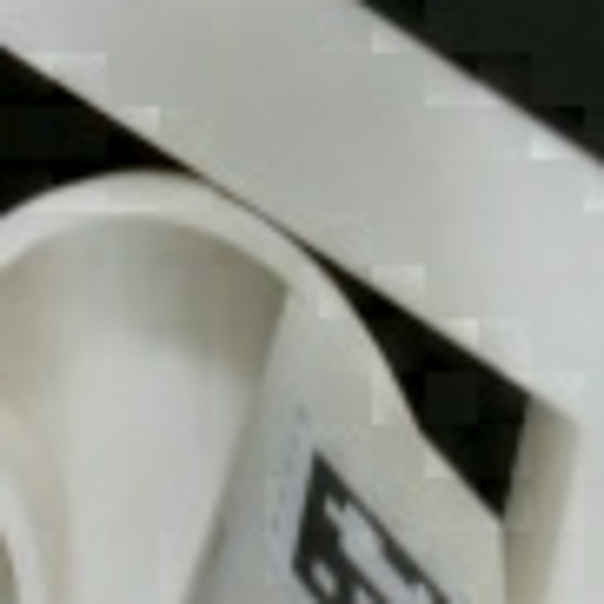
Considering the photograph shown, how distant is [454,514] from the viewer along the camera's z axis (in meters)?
0.14

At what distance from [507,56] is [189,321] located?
59 mm

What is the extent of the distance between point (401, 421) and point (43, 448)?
6.0 cm

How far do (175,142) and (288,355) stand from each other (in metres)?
0.03

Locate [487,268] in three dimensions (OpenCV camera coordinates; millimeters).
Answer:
(27, -3, 149)

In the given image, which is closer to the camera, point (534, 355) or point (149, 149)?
point (534, 355)

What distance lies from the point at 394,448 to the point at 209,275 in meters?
0.04

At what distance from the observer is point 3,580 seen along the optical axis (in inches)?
6.75

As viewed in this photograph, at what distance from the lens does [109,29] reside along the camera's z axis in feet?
0.47

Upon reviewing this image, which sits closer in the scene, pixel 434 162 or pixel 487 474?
pixel 434 162

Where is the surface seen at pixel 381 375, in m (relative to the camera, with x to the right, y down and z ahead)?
(0.012, 0.006, 0.151)

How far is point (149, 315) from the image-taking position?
0.17m

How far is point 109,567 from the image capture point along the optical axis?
17.1 cm

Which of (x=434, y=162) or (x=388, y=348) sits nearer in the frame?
(x=434, y=162)

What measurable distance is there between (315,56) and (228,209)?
0.02 meters

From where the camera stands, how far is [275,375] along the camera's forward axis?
130mm

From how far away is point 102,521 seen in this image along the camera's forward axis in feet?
0.56

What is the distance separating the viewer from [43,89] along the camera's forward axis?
0.17m

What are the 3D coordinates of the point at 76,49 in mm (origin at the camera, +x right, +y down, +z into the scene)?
(-31, -19, 145)

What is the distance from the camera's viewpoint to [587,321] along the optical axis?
0.15 metres
